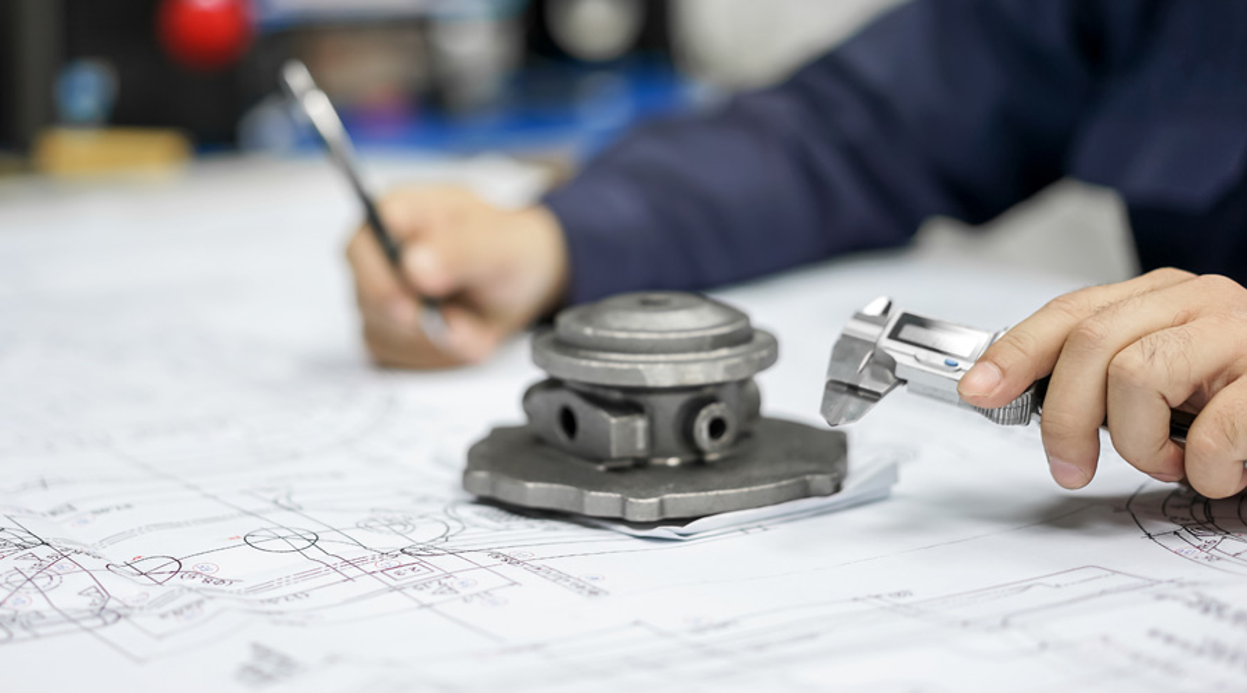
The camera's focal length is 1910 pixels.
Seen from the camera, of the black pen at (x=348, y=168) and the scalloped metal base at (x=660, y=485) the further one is the black pen.
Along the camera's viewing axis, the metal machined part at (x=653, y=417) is 26.9 in out.
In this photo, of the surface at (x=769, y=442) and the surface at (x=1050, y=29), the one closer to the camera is the surface at (x=769, y=442).
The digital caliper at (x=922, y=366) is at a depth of 25.9 in.
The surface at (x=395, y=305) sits 35.7 in from the camera.
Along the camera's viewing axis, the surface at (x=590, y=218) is 39.5 in out.
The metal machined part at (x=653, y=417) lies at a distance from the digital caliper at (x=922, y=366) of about 3.8 in.
